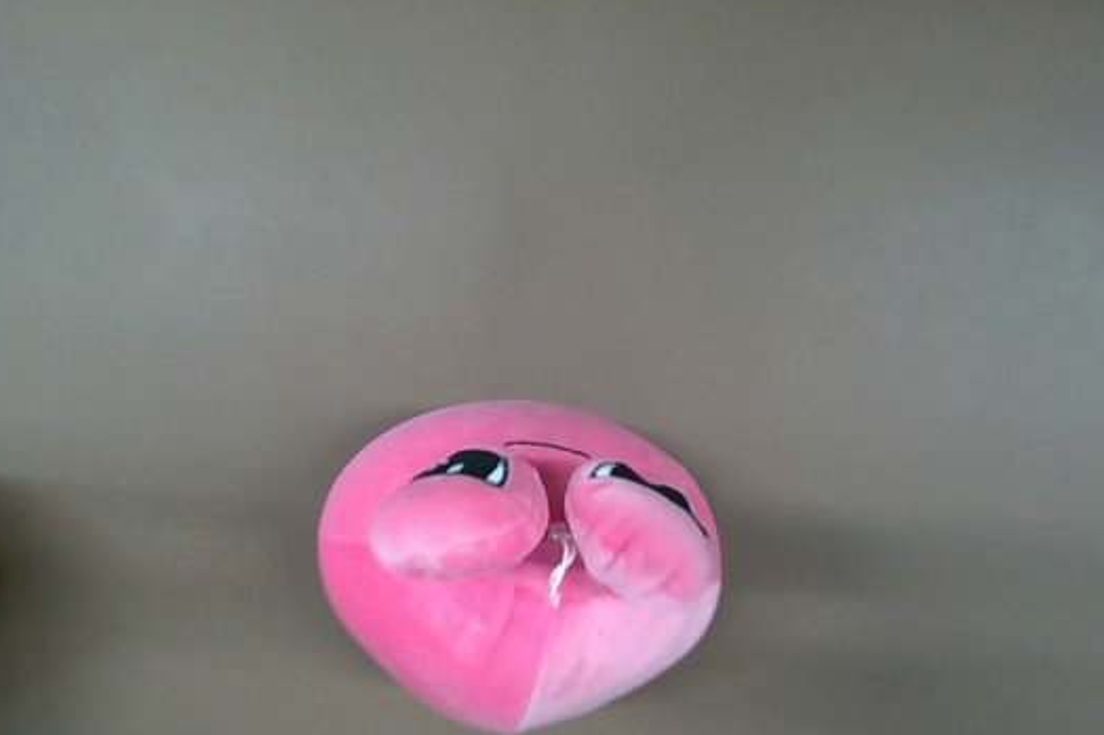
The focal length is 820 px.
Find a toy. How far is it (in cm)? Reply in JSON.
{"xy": [468, 601], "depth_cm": 30.5}
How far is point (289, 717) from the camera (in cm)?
47.1
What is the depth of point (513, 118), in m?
0.408
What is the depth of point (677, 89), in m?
0.403
